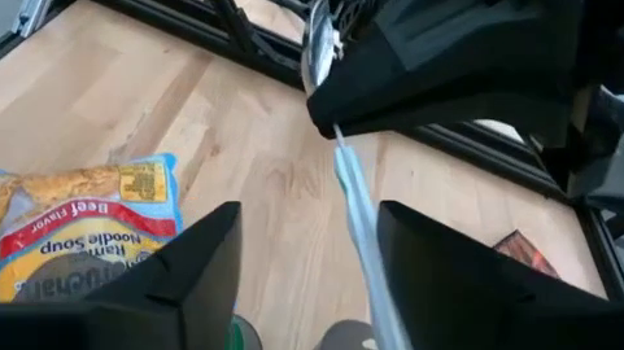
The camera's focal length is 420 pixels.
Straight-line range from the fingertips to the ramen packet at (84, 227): 23.4 cm.
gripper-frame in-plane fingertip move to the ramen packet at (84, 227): 13.9 cm to the left and 10.1 cm down.
